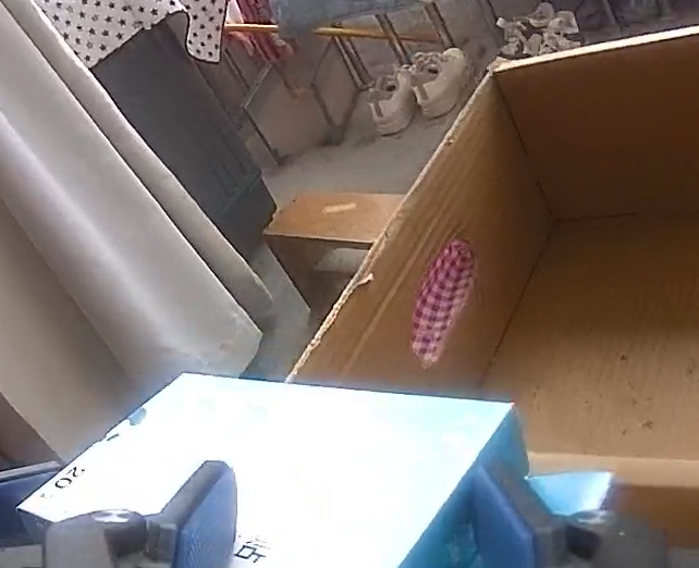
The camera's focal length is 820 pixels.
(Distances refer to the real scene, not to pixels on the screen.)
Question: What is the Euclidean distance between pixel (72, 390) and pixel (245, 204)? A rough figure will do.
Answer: Roughly 0.6 m in a straight line.

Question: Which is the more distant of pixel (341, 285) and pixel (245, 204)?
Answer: Pixel (245, 204), I'd say.

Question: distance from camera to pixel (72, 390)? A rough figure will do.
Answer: The depth is 1.4 m.

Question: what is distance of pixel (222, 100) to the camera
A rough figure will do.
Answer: Roughly 1.8 m from the viewpoint.

